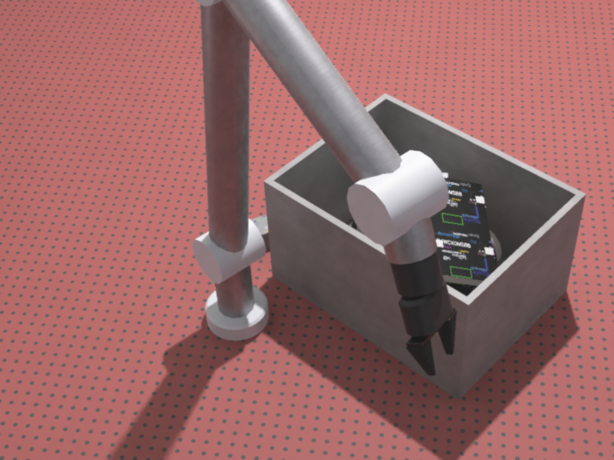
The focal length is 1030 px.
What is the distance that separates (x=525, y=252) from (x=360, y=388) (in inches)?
13.18

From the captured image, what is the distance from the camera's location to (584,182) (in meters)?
1.929

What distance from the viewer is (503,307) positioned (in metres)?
1.545

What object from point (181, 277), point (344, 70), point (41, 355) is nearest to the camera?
point (41, 355)

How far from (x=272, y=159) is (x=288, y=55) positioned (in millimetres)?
859

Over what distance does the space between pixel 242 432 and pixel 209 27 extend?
637 mm

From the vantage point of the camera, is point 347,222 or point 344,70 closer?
point 347,222

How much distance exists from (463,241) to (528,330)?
0.660 feet

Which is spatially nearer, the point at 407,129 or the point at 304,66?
the point at 304,66

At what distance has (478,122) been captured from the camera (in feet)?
6.786

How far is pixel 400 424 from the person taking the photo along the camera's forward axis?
1558mm

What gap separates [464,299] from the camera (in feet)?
4.724

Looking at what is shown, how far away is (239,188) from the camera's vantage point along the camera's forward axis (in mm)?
1462

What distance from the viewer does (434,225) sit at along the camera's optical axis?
159.5 cm

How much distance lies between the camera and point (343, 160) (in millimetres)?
1163

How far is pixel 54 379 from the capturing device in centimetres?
164.6

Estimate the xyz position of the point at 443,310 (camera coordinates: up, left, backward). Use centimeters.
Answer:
(-9.5, -16.1, -121.5)

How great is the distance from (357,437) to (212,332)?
31.0cm

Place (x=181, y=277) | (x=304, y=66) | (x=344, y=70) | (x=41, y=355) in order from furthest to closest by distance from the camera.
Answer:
(x=344, y=70) > (x=181, y=277) > (x=41, y=355) > (x=304, y=66)

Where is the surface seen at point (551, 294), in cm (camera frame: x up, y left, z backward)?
(-10.6, -39.9, -168.7)

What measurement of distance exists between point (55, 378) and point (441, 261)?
2.097ft

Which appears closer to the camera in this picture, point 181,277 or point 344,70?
point 181,277

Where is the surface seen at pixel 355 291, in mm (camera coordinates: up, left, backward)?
(-97, -77, -1623)
